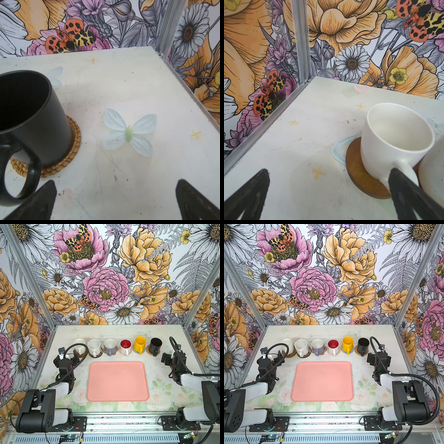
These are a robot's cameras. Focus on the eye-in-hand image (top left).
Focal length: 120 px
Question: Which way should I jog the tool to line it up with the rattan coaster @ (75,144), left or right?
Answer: left

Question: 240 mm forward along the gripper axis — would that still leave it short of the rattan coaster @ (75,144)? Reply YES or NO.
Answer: NO

